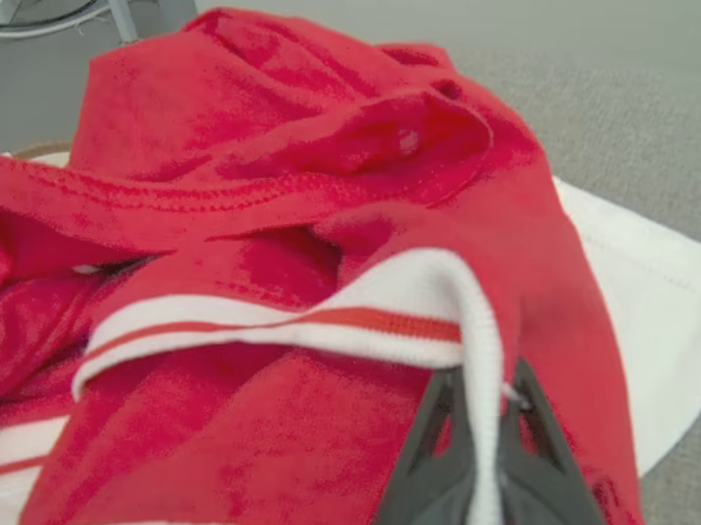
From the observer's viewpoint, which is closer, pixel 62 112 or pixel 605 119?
pixel 605 119

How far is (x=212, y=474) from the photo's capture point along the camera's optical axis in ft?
0.435

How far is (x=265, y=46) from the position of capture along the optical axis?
20.6 centimetres

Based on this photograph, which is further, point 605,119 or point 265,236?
point 605,119

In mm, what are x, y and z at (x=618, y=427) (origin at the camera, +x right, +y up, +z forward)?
(56, -35, 122)

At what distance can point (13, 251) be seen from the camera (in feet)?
0.582

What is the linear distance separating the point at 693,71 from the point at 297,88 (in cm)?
50.4

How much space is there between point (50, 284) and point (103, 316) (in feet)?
0.092

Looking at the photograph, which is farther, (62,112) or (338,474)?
(62,112)

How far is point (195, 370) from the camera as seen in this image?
0.506 ft

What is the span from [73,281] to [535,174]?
0.126m

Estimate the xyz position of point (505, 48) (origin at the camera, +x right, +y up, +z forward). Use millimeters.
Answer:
(70, 97, 287)

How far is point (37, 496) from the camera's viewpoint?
0.454ft

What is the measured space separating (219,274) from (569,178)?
0.388 ft

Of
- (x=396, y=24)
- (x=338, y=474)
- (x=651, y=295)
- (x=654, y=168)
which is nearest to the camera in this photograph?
(x=338, y=474)

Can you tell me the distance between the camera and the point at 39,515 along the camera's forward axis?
13.5cm

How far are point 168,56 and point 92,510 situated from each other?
14.1 centimetres

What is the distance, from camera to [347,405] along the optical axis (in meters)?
0.138

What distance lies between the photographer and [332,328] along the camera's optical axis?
138 mm

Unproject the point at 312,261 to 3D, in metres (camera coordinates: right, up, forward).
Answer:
(-0.009, 0.000, 0.170)

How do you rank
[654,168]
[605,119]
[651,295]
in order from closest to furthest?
[651,295] < [654,168] < [605,119]

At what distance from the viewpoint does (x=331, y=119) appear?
0.173m

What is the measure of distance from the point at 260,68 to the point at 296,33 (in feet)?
0.048
